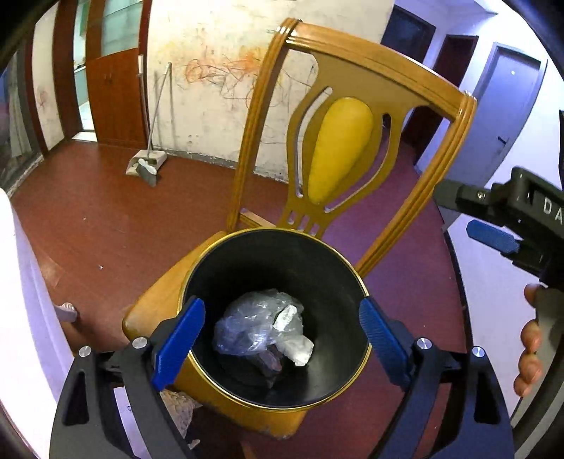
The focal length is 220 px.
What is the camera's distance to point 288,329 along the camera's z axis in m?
0.37

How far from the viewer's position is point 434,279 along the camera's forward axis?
1211 millimetres

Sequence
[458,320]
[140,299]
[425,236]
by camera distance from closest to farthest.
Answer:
[140,299] → [458,320] → [425,236]

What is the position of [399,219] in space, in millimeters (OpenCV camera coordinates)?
(240, -38, 396)

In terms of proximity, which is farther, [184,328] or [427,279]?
[427,279]

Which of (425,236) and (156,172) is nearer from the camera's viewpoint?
(156,172)

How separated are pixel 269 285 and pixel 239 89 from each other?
113.1 centimetres

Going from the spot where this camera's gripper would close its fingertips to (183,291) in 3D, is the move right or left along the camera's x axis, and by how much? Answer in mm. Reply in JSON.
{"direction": "left", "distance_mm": 119}

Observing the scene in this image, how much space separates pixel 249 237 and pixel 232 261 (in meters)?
0.05

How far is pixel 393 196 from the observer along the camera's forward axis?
166.7cm

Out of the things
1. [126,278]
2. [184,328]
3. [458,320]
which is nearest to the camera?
[184,328]

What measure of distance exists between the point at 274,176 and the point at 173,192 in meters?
0.68

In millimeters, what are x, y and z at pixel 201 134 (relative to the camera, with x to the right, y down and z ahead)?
(-545, -703, 1285)

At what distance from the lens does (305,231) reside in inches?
21.54

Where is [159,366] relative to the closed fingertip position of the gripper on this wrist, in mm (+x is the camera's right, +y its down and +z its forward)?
(-46, 14, -68)

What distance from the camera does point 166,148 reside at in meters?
1.40

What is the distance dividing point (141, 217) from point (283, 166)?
0.95 meters

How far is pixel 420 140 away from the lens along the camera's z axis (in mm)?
2069

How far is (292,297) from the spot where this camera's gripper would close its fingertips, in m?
0.30

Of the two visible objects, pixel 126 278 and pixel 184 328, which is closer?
pixel 184 328

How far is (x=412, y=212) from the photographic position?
369 millimetres

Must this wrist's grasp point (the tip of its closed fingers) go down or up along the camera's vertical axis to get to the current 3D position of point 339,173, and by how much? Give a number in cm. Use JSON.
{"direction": "up", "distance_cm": 16.8}

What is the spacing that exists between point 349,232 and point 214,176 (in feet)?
3.12

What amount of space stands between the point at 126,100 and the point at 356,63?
1.69m

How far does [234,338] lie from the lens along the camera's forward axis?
347mm

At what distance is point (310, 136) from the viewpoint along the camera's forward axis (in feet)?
1.34

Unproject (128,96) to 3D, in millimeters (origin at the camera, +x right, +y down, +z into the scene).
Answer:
(-1130, -1047, 1042)
